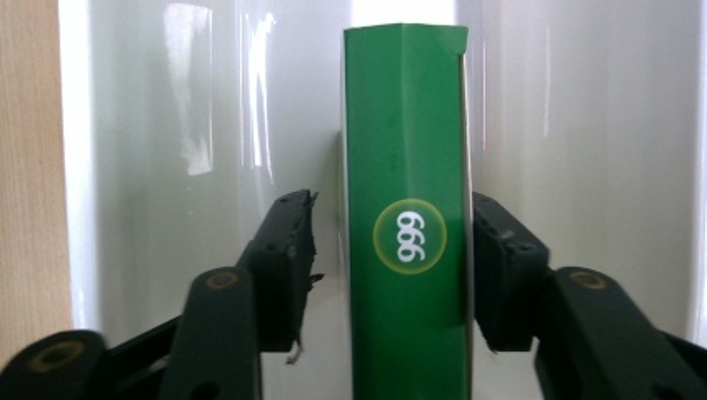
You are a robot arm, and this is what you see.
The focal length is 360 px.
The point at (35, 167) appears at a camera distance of 21.2 cm.
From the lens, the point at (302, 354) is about 22.7 cm away.
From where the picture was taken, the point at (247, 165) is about 21.7 cm away.
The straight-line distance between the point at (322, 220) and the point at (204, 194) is 7.2 cm.
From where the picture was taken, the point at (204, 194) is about 21.4 cm away.
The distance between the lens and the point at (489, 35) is 21.7 cm.
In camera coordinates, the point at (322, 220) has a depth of 22.0 cm.
